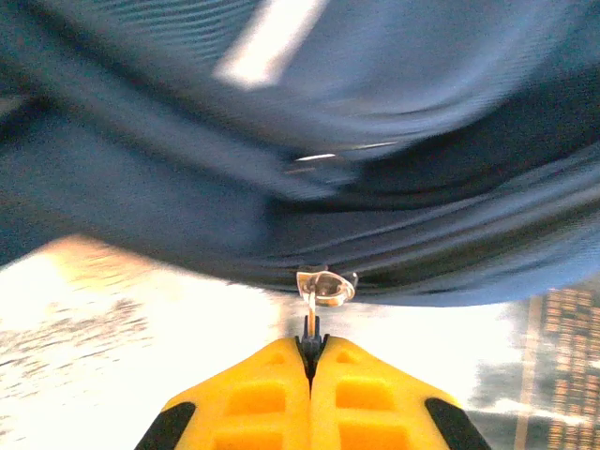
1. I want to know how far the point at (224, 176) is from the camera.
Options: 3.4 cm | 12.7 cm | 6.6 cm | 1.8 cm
12.7 cm
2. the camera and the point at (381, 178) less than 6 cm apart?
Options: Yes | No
No
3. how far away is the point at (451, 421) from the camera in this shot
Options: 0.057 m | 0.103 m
0.057 m
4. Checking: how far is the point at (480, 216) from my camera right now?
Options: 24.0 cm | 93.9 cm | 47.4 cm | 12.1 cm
12.1 cm
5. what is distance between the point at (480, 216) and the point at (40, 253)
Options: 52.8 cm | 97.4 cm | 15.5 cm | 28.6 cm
15.5 cm
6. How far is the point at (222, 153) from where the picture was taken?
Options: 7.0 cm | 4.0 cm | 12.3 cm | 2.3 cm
12.3 cm
